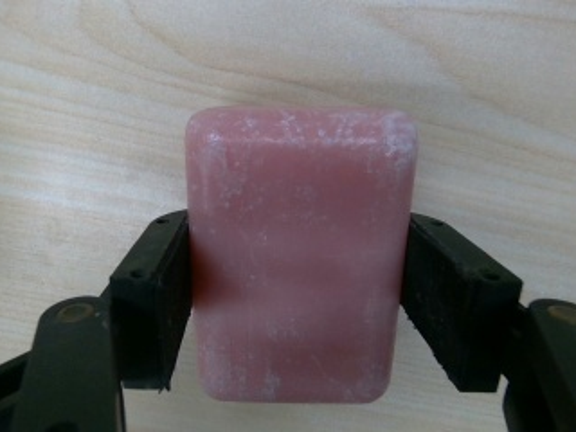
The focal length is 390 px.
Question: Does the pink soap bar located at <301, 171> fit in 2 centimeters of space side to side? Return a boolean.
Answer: false

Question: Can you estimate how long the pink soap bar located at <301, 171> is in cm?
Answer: 6.3 centimeters

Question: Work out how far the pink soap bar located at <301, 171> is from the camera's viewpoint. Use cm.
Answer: 7.4 centimeters

